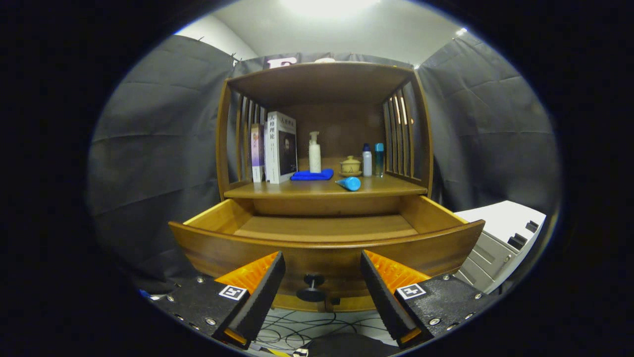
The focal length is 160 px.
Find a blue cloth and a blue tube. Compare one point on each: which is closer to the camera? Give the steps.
Blue cloth: at (302, 175), depth ~ 55.8 cm
Blue tube: at (350, 182), depth ~ 36.4 cm
Comparison: 36.4 < 55.8
Closer to the camera: blue tube
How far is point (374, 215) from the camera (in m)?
0.48
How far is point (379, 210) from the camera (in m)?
0.49
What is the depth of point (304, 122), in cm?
66.6
